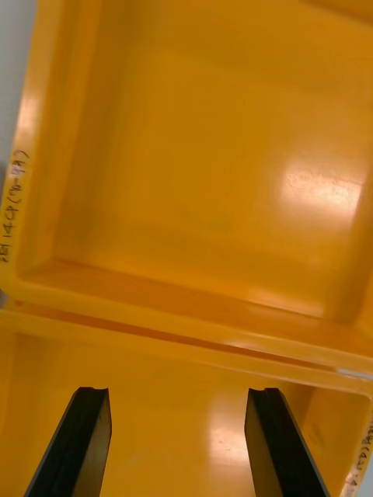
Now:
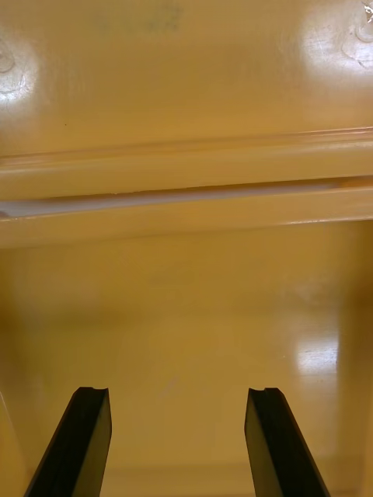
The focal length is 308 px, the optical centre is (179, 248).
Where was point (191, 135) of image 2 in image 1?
[215, 291]
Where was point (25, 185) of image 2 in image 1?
[126, 316]
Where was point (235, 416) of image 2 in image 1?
[180, 490]
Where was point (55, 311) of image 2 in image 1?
[78, 377]
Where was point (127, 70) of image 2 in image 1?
[190, 244]
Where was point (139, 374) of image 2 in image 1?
[121, 440]
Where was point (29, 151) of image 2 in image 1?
[108, 269]
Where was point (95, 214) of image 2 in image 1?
[160, 343]
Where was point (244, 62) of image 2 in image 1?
[257, 262]
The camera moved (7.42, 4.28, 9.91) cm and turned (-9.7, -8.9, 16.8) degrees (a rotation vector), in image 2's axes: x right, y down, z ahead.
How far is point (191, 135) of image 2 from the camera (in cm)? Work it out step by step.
Same point in image 1: (215, 291)
Lens distortion: small
Corrected for the turn = (215, 291) rotated by (9.7, 8.9, -16.8) degrees = (267, 220)
Disparity in y = 220 - 135 = 85 px
Pixels from centre = 220 - 248 = -28 px
Depth = (focal length * move down - pixels from centre * move ahead) / disparity = (308 * 4.28 - (-28) * 9.91) / 85 = (1318.24 - (-277.48)) / 85 = 1595.72 / 85 = 18.8 cm
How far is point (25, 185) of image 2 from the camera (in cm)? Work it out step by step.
Same point in image 1: (126, 316)
Lens distortion: small
Corrected for the turn = (126, 316) rotated by (9.7, 8.9, -16.8) degrees = (188, 268)
Disparity in x = 188 - 25 = 163 px
Pixels from centre = 188 - 179 = 9 px
Depth = (focal length * move right - pixels from centre * move ahead) / disparity = (308 * 7.42 - 9 * 9.91) / 163 = (2285.36 - 89.19) / 163 = 2196.17 / 163 = 13.5 cm
